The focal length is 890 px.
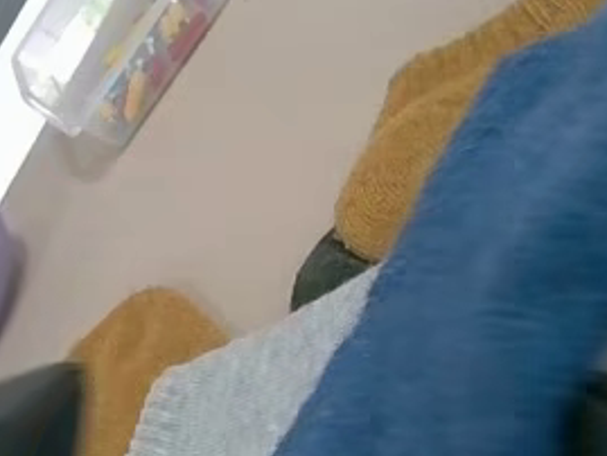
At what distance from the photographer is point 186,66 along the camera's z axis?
367 millimetres

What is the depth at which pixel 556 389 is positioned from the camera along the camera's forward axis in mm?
93

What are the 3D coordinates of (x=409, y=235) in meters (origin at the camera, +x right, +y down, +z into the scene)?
(0.016, 0.002, 0.143)

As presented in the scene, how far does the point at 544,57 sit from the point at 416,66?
61mm

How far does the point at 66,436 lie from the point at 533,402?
0.05 metres

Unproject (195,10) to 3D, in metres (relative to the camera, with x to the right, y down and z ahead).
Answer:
(-0.044, -0.087, 0.367)

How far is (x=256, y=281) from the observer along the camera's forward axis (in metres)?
0.23

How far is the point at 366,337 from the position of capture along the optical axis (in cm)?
12.6

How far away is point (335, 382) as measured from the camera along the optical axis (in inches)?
4.88

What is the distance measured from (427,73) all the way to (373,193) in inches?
1.24

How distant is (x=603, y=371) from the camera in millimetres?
96

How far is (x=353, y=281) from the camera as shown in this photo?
0.18 metres

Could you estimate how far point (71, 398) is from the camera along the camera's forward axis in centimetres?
9.1

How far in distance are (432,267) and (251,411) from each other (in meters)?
0.07

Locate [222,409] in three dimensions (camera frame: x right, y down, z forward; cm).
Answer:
(-1.7, 3.9, 18.7)

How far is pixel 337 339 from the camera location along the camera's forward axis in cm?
16.8
